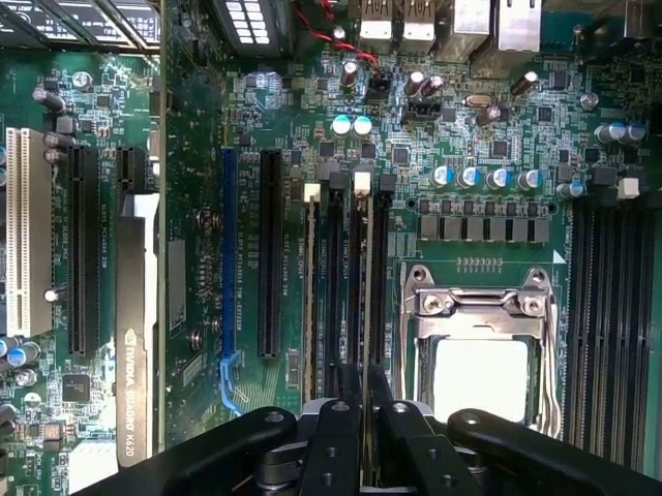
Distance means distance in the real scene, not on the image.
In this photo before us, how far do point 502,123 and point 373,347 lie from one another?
0.388 ft

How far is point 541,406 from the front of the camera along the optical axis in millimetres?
187

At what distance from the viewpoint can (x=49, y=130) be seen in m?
0.176

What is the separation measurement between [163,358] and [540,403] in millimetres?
167

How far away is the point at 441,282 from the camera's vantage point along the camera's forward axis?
186 millimetres

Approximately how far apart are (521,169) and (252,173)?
123 millimetres

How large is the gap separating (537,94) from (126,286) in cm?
18.8

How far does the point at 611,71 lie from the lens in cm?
18.7

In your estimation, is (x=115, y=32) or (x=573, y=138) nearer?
(x=115, y=32)

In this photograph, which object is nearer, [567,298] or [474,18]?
[474,18]

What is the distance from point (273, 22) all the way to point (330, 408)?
0.447 feet

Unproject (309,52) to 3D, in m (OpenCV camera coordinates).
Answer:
(-0.009, -0.090, 0.181)

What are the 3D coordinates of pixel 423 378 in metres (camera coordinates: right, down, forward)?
(0.042, 0.057, 0.182)

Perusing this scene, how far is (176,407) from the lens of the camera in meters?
0.123

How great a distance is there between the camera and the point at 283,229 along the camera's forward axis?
7.20 inches

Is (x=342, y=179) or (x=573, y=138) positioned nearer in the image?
(x=342, y=179)

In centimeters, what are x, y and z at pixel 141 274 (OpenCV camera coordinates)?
(-5.3, 0.6, 11.3)

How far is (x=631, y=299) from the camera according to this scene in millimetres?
189

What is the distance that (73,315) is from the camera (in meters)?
0.172

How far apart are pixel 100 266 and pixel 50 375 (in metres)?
0.055

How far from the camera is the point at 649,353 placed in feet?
0.628
